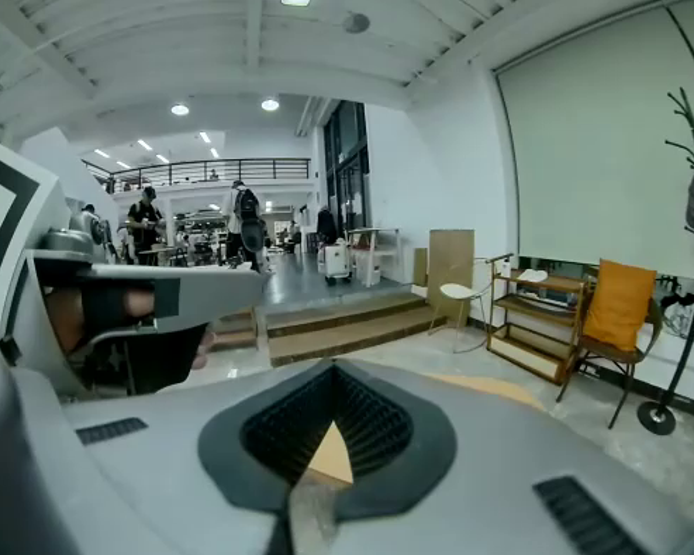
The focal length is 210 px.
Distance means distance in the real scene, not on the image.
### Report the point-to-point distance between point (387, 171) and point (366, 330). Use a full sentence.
The direct distance between point (387, 171) and point (366, 330) works out to 2.43 meters.

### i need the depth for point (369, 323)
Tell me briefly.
Point (369, 323) is at a depth of 2.17 meters.

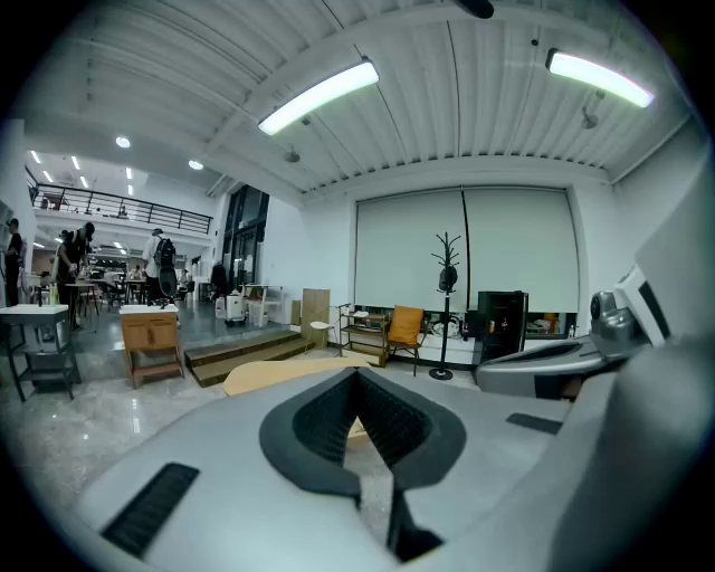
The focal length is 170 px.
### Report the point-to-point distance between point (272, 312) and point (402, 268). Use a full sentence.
The direct distance between point (272, 312) and point (402, 268) works out to 2.69 meters.

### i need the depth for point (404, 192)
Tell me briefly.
Point (404, 192) is at a depth of 2.53 meters.

